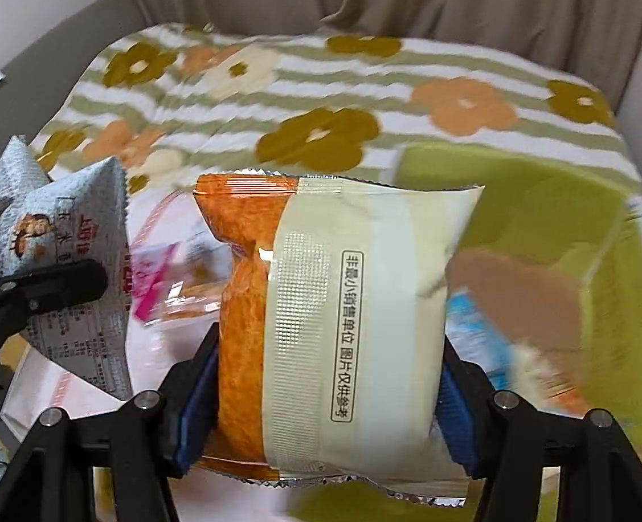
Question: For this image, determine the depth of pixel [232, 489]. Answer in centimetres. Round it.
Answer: 24 centimetres

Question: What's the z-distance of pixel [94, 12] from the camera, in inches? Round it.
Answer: 37 inches

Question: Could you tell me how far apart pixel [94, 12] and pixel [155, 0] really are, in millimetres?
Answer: 294 millimetres

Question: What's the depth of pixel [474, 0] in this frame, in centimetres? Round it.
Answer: 87 centimetres

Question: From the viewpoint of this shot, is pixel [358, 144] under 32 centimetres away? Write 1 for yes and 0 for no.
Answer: 0

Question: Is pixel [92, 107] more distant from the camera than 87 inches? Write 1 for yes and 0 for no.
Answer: 0

